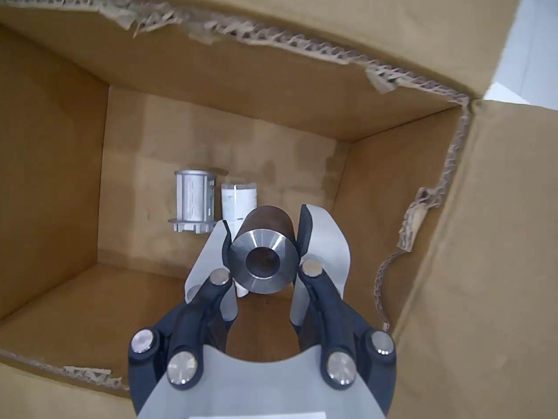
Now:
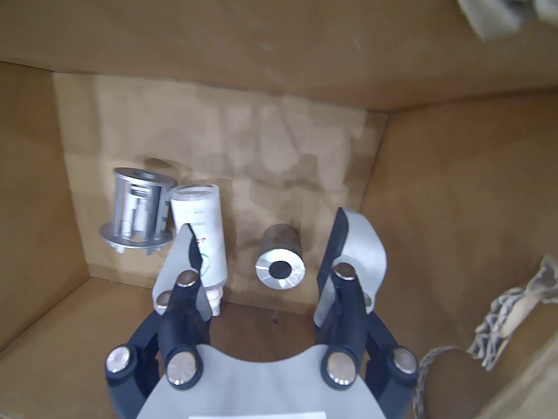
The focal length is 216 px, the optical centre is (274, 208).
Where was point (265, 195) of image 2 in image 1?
[264, 194]
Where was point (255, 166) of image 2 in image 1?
[259, 172]
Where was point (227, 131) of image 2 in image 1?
[241, 145]
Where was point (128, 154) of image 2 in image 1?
[161, 155]
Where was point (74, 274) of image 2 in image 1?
[86, 256]
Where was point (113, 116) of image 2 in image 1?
[154, 125]
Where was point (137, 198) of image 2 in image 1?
moved
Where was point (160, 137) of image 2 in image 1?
[190, 145]
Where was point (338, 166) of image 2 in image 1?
[318, 176]
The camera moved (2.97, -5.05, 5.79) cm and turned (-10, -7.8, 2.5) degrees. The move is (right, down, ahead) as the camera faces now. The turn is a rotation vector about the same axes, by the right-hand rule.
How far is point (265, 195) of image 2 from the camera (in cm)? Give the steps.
In image 1: (264, 194)
Lens distortion: small
With the camera's turn undone = (264, 194) rotated by (10, 7.8, -2.5) degrees = (292, 155)
Shift in y = 155 - 195 = -40 px
Pixels from centre = 155 - 208 = -53 px
Depth = (focal length · move down - pixels from centre · move ahead) / shift = (216 · (-5.05) - (-53) · 5.79) / (-40) = (-1090.8 - (-306.87)) / (-40) = -783.93 / (-40) = 19.6 cm
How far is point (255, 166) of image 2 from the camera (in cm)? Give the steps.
In image 1: (259, 172)
Lens distortion: small
With the camera's turn undone = (259, 172) rotated by (10, 7.8, -2.5) degrees = (286, 132)
Shift in y = 132 - 166 = -34 px
Pixels from centre = 132 - 208 = -76 px
Depth = (focal length · move down - pixels from centre · move ahead) / shift = (216 · (-5.05) - (-76) · 5.79) / (-34) = (-1090.8 - (-440.04)) / (-34) = -650.76 / (-34) = 19.1 cm
